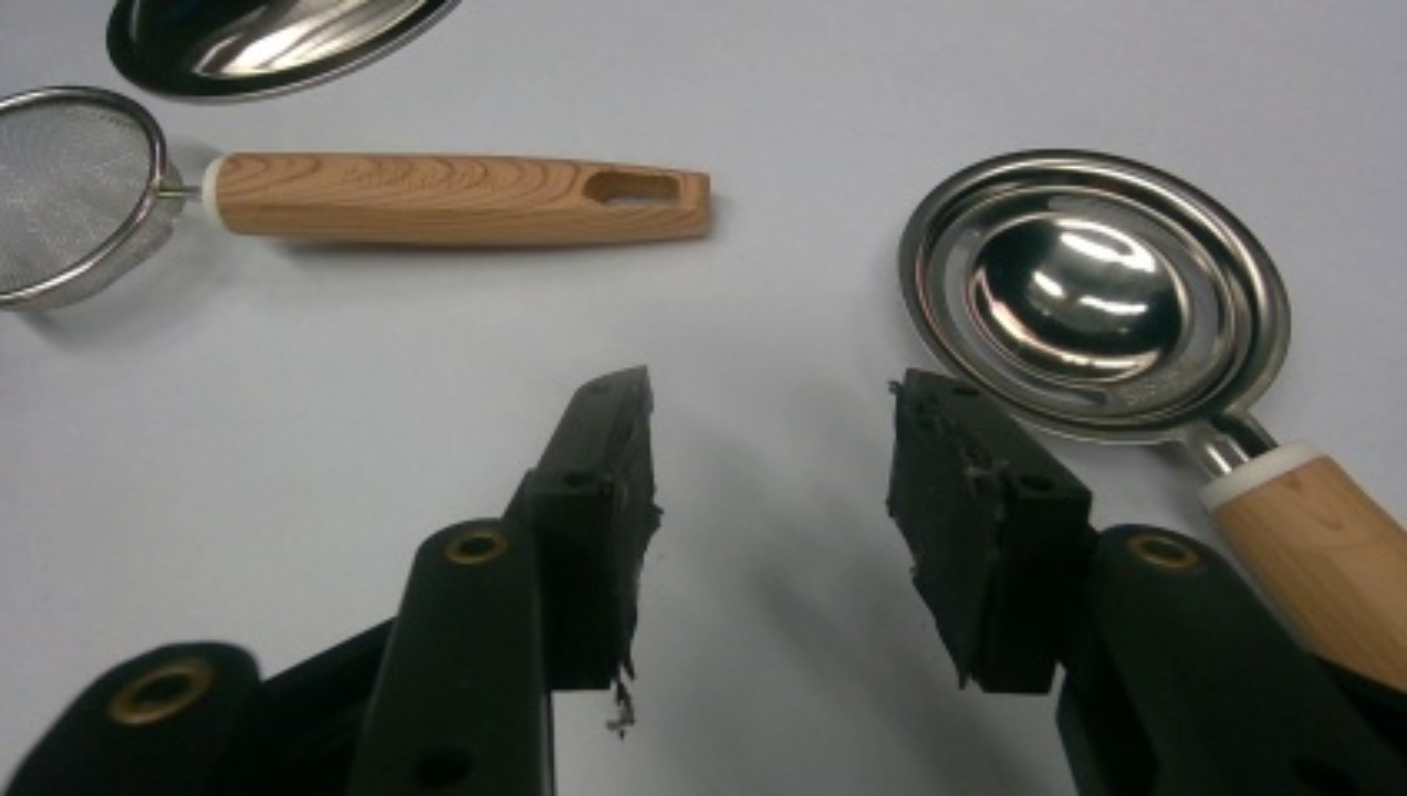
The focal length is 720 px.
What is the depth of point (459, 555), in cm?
7.1
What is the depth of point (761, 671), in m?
0.130
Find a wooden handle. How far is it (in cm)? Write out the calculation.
Pixel: (426, 200)
Endpoints: (207, 196), (708, 205)
Size in pixels = √((708 − 207)² + (205 − 196)²) = 501 px
Physical size ≈ 12.2 cm
Distance = focal length × physical size / size in pixels = 720 × 12.2 / 501 = 17.5 cm
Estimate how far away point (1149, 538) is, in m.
0.070
